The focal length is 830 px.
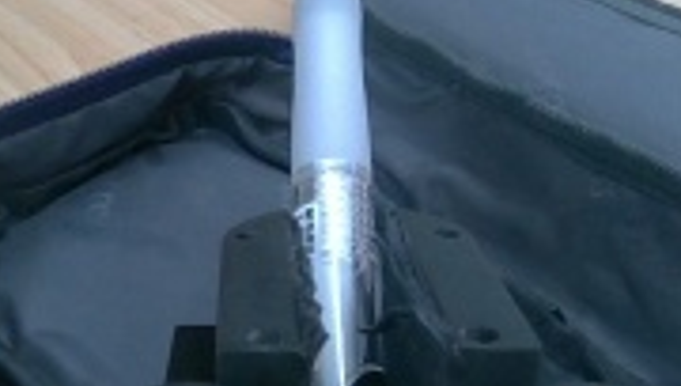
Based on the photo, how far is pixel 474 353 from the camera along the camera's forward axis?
0.238 feet

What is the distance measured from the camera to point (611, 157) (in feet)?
0.601

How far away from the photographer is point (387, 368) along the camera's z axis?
0.296 feet

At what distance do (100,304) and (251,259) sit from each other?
110 millimetres

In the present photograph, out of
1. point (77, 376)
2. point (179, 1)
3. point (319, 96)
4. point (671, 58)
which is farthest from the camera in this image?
point (179, 1)

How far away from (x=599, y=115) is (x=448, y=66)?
37 millimetres

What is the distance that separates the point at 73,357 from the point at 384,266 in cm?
10.6

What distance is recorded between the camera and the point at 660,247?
0.181 meters

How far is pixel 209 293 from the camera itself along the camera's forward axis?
0.194 metres

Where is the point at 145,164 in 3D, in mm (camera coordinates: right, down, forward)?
(-53, -8, 220)

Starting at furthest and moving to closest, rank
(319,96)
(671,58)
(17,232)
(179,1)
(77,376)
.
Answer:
(179,1)
(671,58)
(17,232)
(77,376)
(319,96)

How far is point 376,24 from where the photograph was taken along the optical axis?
21.6cm

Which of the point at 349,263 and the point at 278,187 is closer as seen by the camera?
the point at 349,263

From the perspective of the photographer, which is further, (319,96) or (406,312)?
(319,96)

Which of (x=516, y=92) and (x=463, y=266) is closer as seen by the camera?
(x=463, y=266)

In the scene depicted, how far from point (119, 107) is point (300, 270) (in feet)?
0.426

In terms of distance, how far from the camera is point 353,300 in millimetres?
95

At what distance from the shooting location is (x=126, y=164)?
22.0 cm

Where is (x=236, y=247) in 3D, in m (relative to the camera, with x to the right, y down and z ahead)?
(-0.012, 0.006, 0.094)

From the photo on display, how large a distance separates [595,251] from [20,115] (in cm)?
13.6

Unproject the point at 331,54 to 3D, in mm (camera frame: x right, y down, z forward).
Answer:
(-2, -23, 137)

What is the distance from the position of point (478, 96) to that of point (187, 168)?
78 millimetres

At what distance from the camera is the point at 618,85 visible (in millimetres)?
207
